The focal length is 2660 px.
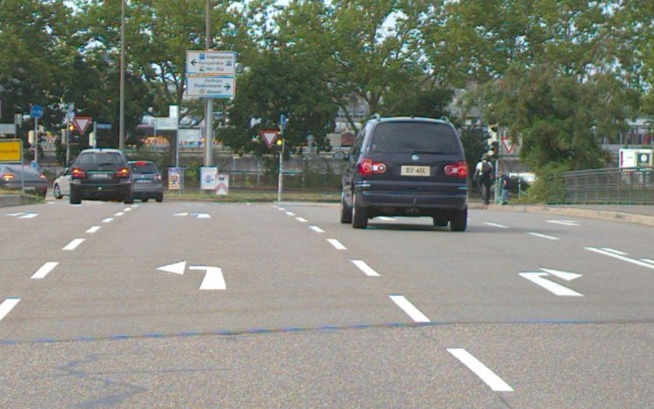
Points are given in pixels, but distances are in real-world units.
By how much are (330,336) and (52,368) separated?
10.2 feet

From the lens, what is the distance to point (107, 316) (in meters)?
20.9

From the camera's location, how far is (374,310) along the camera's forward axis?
21.5 meters

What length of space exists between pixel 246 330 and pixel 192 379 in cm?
360

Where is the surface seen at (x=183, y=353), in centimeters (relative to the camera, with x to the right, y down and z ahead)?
(-96, 99, 1792)

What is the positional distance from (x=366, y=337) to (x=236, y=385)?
12.2 feet

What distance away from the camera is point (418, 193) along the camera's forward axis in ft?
129

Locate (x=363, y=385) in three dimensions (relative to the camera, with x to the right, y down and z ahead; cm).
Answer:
(21, 106, 1573)

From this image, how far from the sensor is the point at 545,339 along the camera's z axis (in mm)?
19297

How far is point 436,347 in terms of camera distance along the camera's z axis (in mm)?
18503

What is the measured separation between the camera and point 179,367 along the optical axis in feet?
55.2

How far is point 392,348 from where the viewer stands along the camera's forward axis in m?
18.2

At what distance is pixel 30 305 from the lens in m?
22.1

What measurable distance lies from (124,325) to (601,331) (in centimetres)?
359

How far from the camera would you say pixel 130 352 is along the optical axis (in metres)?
17.9

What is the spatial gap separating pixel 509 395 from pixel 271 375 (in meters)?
1.73

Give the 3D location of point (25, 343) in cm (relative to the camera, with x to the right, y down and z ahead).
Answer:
(-211, 97, 1863)

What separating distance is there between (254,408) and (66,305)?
7.77 meters
